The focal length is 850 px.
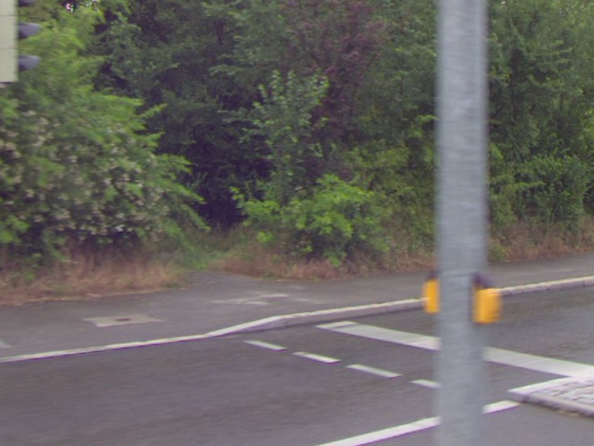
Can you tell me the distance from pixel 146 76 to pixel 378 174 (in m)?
6.71

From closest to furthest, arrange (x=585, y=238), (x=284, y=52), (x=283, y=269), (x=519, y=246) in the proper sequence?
(x=283, y=269), (x=284, y=52), (x=519, y=246), (x=585, y=238)

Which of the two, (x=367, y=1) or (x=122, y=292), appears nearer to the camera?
(x=122, y=292)

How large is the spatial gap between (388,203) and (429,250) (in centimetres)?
1232

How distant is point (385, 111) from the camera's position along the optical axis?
15437mm

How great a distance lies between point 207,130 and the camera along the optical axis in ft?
65.7

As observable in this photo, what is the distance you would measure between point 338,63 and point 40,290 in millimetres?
5980

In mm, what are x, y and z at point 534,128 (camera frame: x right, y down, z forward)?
(4854, -1894, 18133)

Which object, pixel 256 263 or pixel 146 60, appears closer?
pixel 256 263

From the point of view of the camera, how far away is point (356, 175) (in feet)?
47.6

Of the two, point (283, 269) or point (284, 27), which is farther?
point (284, 27)

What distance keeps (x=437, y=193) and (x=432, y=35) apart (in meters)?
0.59

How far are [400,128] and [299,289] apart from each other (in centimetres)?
630

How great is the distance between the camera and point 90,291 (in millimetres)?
10857

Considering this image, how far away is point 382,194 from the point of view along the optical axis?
49.9 ft

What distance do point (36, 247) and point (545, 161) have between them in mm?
11145

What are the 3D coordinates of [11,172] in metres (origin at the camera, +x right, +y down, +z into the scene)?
(-3.53, -0.59, 10.17)

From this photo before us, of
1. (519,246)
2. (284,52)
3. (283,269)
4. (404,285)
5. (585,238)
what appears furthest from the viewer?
(585,238)

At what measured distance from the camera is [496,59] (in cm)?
1514

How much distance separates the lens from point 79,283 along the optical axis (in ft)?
35.8

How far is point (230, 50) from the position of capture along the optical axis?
16.7 m

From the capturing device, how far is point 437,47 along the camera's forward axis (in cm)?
334

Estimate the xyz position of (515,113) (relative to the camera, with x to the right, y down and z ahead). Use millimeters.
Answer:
(4416, -2163, 17768)
